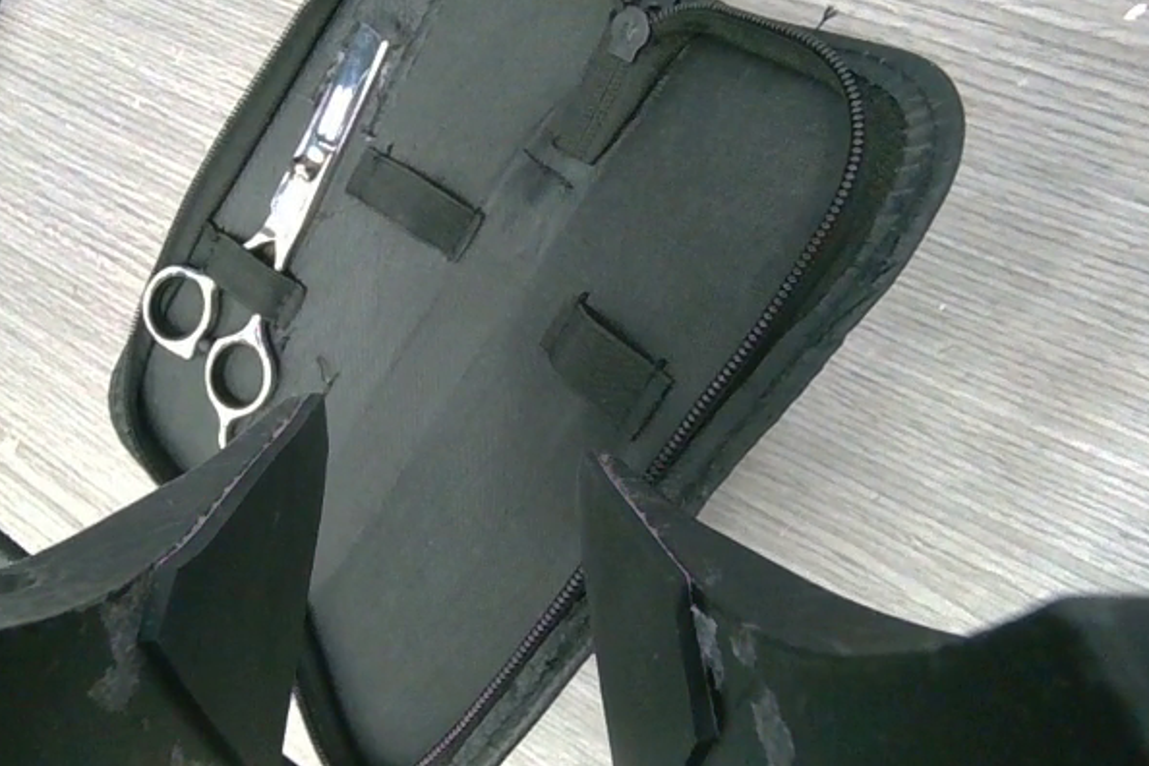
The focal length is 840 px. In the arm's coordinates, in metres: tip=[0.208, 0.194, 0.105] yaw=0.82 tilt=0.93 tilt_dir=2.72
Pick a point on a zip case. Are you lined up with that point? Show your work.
Zip case: at (567, 192)
Where the gripper would land if lowered vertically: (564, 428)
Error right in the picture ≈ 0.000 m
Error up in the picture ≈ 0.063 m
Picture right, in the arm's axes = (cos(yaw), sin(yaw)) = (cos(0.82), sin(0.82)) = (0.682, 0.731)
Picture up, in the arm's axes = (-sin(yaw), cos(yaw)) = (-0.731, 0.682)
Move = error right × picture right + error up × picture up = 0.000 × (0.682, 0.731) + 0.063 × (-0.731, 0.682) = (-0.046, 0.043) m
Target = tip + move = (0.208, 0.194) + (-0.046, 0.043) = (0.162, 0.237) m
Distance to move = √((-0.046)² + 0.043²) = 0.063 m
Lined up (within 0.02 m)? 0.063 ≥ 0.02, so no
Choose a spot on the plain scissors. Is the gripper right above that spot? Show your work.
Plain scissors: at (298, 192)
Where the gripper would land if lowered vertically: (564, 428)
Error right in the picture ≈ -0.085 m
Error up in the picture ≈ 0.069 m
Picture right, in the arm's axes = (cos(yaw), sin(yaw)) = (cos(0.82), sin(0.82)) = (0.682, 0.731)
Picture up, in the arm's axes = (-sin(yaw), cos(yaw)) = (-0.731, 0.682)
Move = error right × picture right + error up × picture up = -0.085 × (0.682, 0.731) + 0.069 × (-0.731, 0.682) = (-0.108, -0.015) m
Target = tip + move = (0.208, 0.194) + (-0.108, -0.015) = (0.100, 0.179) m
Distance to move = √((-0.108)² + (-0.015)²) = 0.109 m
Lined up (within 0.02 m)? 0.109 ≥ 0.02, so no
